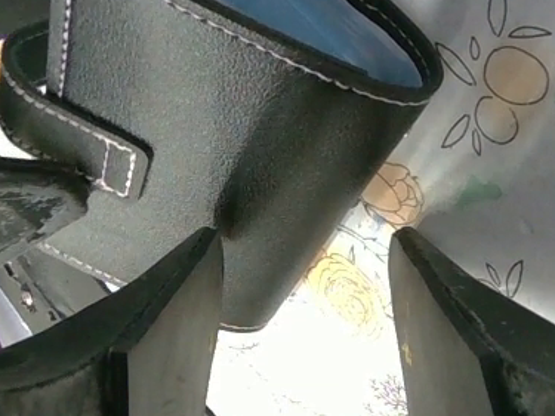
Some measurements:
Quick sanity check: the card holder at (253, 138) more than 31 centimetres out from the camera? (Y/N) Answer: N.
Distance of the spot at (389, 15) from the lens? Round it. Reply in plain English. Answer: The spot at (389, 15) sits about 12 centimetres away.
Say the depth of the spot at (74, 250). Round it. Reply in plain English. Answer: 17 centimetres or so.
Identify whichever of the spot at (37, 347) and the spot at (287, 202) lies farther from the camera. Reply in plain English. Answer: The farther one is the spot at (287, 202).
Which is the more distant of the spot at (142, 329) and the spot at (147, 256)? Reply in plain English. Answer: The spot at (147, 256) is further.
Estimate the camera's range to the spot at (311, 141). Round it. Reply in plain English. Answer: The depth is 12 centimetres.
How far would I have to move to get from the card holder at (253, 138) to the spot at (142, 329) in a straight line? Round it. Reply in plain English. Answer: They're about 5 centimetres apart.
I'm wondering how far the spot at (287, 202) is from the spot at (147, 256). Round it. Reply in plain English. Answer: Around 5 centimetres.
